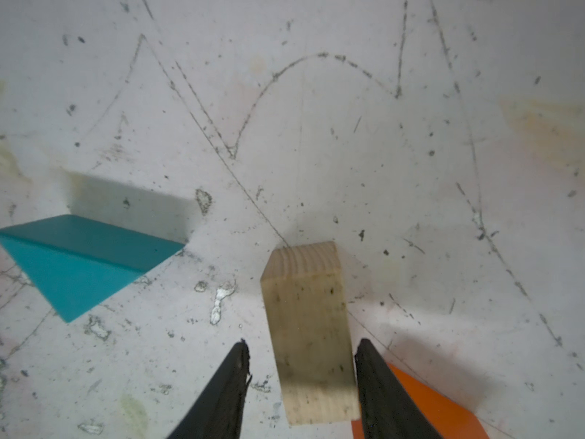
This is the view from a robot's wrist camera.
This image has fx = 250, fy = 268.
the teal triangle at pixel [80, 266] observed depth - 9 centimeters.
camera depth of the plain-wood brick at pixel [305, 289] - 8 centimeters.
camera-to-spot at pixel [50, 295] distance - 9 centimeters.
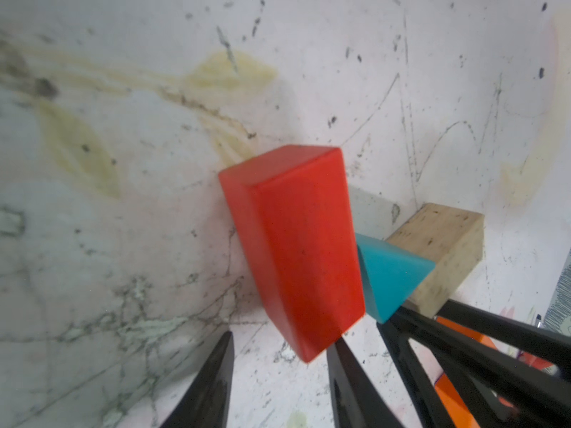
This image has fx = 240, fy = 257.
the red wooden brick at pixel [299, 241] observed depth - 7 centimeters.
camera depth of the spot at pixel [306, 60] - 9 centimeters.
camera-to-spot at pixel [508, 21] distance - 15 centimeters.
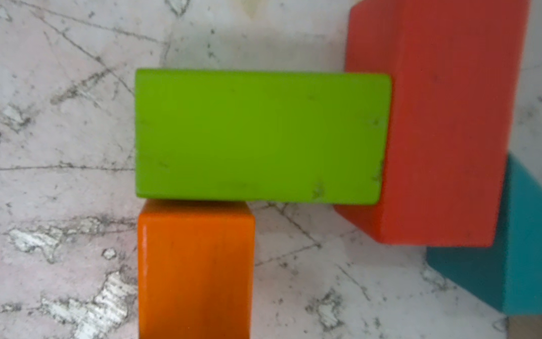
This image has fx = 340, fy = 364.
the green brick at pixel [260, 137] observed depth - 8 centimeters.
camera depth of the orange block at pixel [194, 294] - 9 centimeters.
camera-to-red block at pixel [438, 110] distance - 9 centimeters.
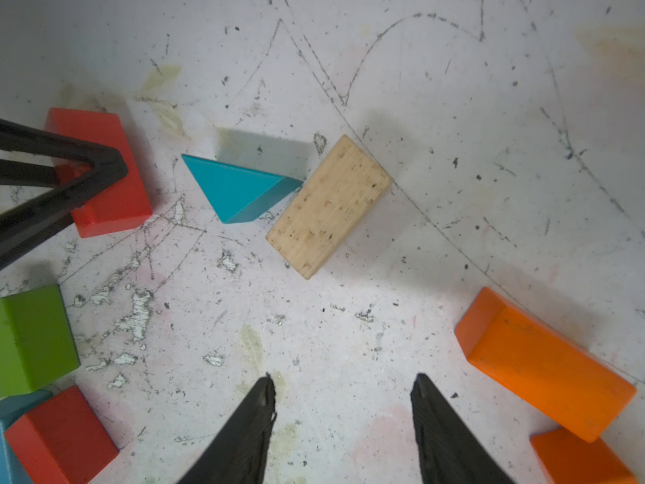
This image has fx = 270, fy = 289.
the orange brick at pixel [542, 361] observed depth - 11 centimeters.
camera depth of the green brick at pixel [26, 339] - 19 centimeters.
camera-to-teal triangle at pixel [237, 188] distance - 13 centimeters.
